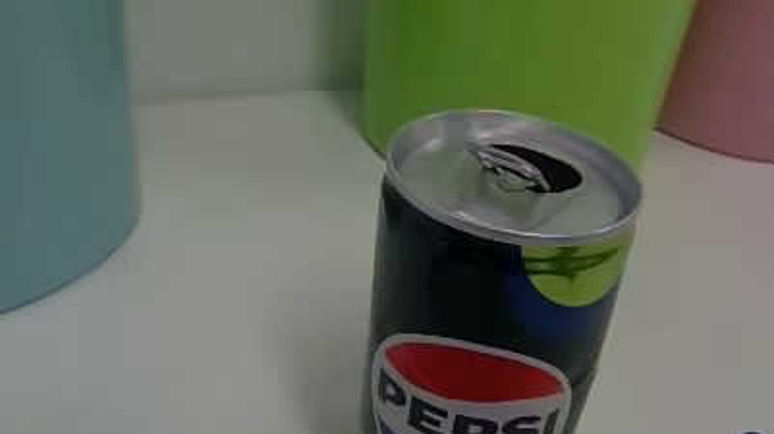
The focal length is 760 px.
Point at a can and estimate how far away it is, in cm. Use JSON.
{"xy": [497, 280], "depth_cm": 13.7}
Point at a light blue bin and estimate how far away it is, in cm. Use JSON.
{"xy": [68, 188], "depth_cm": 24.6}
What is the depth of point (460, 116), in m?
0.17
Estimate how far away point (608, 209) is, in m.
0.15
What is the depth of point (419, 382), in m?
0.15
